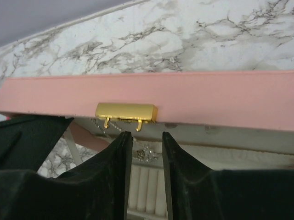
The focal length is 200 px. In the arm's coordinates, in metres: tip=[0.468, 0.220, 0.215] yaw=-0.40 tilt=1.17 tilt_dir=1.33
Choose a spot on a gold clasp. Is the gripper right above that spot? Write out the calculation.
Gold clasp: pixel (126, 111)
Where the gripper would land: (146, 136)
Error right in the image ≈ 0.013 m, after correcting for the viewing angle (in raw pixels, the point is left of the landing spot)
Error up in the image ≈ 0.005 m
Image right, in the arm's axes = (cos(yaw), sin(yaw)) = (cos(-0.40), sin(-0.40)) = (0.921, -0.389)
Image up, in the arm's axes = (-sin(yaw), cos(yaw)) = (0.389, 0.921)
Move = error right × image right + error up × image up = 0.013 × (0.921, -0.389) + 0.005 × (0.389, 0.921) = (0.014, 0.000) m
Target = tip + move = (0.468, 0.220) + (0.014, 0.000) = (0.482, 0.220) m
Length of the move = √(0.014² + 0.000²) = 0.014 m
Lined up (within 0.02 m)? 0.014 < 0.02, so yes
